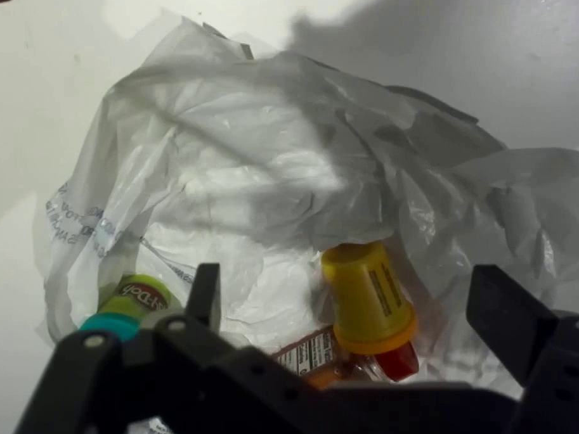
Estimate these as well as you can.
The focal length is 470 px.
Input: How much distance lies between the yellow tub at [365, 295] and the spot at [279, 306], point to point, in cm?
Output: 6.8
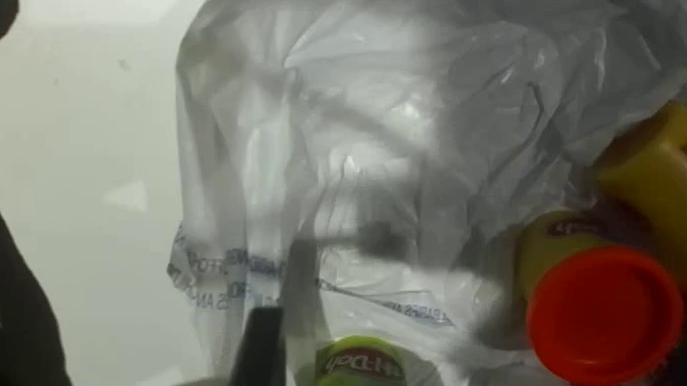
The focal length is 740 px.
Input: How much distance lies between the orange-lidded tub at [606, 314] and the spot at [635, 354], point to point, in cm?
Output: 1.9
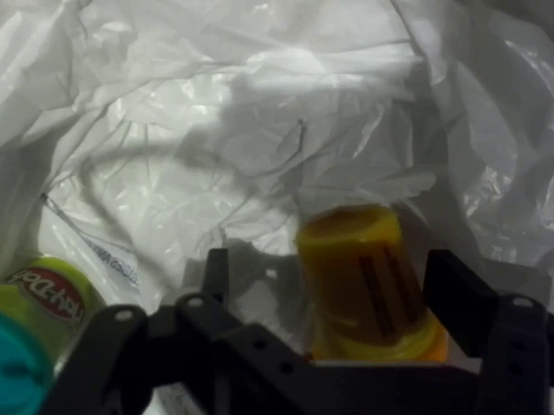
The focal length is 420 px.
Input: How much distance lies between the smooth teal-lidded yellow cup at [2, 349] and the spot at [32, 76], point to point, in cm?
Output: 9.5
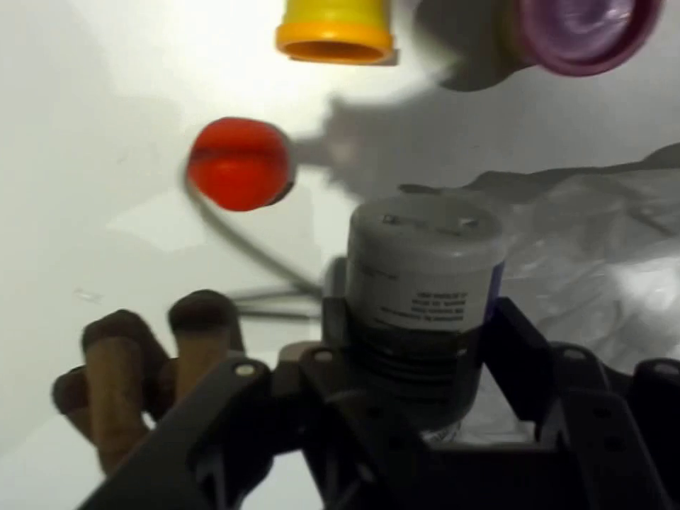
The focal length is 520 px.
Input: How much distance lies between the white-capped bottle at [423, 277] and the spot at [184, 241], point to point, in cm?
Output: 17.1
